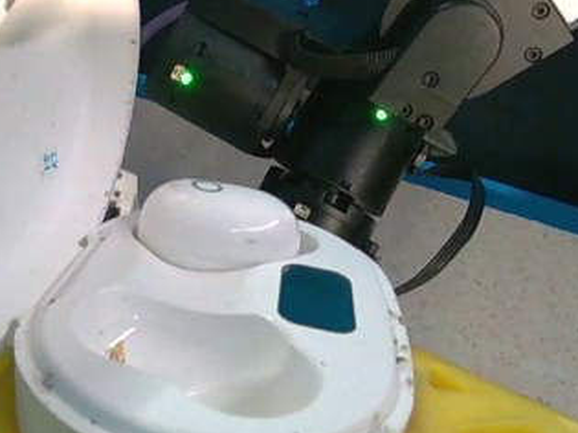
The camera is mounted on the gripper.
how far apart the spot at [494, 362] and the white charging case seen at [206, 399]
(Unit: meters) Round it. 0.45 m
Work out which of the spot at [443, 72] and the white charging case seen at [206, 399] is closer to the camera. the white charging case seen at [206, 399]
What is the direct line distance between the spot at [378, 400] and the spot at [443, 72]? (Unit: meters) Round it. 0.23 m
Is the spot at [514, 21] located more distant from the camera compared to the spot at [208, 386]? yes
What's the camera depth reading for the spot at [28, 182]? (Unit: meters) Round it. 0.08 m
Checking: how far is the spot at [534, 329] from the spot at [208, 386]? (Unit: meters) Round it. 0.50 m
